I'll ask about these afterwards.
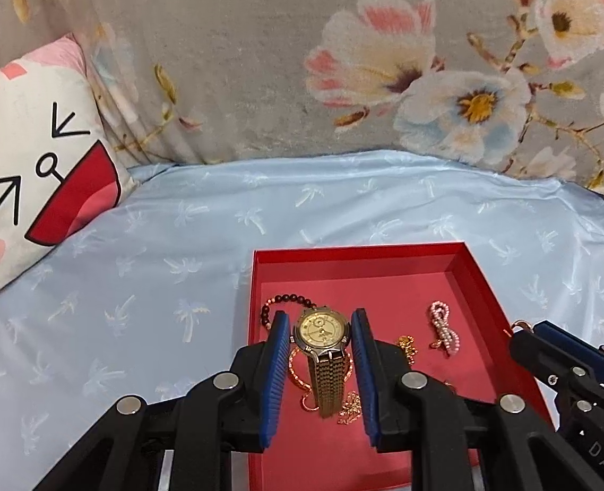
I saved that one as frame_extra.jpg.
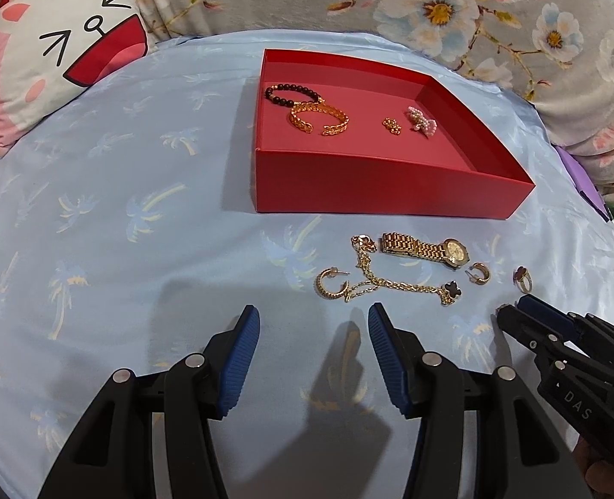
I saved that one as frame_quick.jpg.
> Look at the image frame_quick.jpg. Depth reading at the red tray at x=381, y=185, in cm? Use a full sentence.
Along the camera's viewing axis, the red tray at x=381, y=185 is 15.7 centimeters out.
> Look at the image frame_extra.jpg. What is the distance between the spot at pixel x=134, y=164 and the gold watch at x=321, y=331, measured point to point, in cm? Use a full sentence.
Taking depth into account, the spot at pixel x=134, y=164 and the gold watch at x=321, y=331 are 56.6 centimeters apart.
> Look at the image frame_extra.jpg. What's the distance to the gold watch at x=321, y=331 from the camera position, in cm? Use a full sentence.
The estimated depth of the gold watch at x=321, y=331 from the camera is 12.0 centimeters.
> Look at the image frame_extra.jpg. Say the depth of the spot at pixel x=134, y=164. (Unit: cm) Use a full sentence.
The picture puts the spot at pixel x=134, y=164 at a depth of 54.6 centimeters.
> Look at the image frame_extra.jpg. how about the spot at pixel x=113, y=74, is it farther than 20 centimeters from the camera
Yep.
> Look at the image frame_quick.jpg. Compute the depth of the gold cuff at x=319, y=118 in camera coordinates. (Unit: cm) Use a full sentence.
From the lens, the gold cuff at x=319, y=118 is about 24.8 centimeters away.
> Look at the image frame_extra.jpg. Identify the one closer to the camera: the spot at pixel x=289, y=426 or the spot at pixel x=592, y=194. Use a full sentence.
In the depth comparison of the spot at pixel x=289, y=426 and the spot at pixel x=592, y=194, the closer one is the spot at pixel x=289, y=426.
